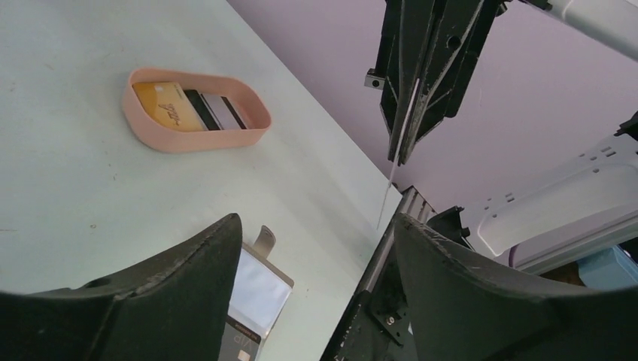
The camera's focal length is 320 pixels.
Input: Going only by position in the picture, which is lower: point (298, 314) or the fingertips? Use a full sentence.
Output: In the picture, point (298, 314) appears lower than the fingertips.
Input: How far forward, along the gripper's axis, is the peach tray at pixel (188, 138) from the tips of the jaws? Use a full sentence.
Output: Only counting the approach direction, the peach tray at pixel (188, 138) is forward of the fingertip plane by 19 cm.
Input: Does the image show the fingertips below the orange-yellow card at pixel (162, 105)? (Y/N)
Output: Y.
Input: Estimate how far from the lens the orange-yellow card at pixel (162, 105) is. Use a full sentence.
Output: From the lens, the orange-yellow card at pixel (162, 105) is about 38 cm away.
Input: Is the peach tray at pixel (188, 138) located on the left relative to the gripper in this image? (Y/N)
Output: Y
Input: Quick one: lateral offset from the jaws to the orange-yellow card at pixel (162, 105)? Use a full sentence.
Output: The off-center distance of the orange-yellow card at pixel (162, 105) from the gripper centerline is 18 cm to the left.
